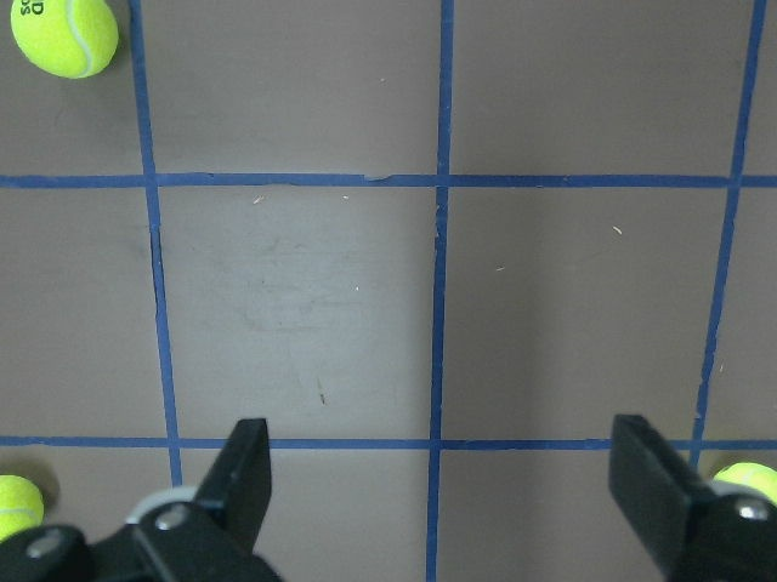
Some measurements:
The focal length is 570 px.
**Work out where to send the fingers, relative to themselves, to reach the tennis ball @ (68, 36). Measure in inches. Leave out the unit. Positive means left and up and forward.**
[9.6, 6.3, 10.2]

